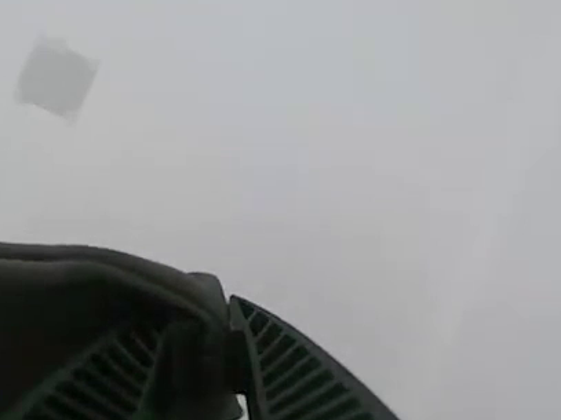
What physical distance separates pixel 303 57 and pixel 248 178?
0.134 metres

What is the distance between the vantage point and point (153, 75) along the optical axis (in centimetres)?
58.7

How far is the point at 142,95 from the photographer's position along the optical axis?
0.588m

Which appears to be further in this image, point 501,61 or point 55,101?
point 501,61

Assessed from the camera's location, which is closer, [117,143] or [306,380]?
[306,380]

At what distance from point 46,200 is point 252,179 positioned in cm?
20.3

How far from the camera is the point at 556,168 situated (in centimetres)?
70.1

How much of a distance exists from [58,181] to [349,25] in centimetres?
32.4

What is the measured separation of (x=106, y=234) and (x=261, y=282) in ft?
0.559

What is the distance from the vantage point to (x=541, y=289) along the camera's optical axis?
709 mm

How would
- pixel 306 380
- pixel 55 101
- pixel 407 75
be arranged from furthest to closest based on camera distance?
pixel 407 75 → pixel 55 101 → pixel 306 380

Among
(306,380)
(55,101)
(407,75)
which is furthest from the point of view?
(407,75)

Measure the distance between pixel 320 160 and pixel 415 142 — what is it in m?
0.106

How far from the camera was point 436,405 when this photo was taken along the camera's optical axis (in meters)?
0.742

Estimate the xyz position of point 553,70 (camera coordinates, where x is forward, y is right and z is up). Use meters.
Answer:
(0.669, 0.289, 0.148)

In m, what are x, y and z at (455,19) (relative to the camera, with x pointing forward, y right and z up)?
(0.639, 0.178, 0.194)

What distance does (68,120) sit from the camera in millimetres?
575

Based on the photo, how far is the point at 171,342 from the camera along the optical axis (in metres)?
0.120

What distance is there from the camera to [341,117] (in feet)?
2.106

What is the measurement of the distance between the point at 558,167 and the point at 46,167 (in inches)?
21.35

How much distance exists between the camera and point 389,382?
74.4cm

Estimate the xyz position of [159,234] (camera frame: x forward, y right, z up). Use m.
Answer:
(0.625, -0.123, -0.025)
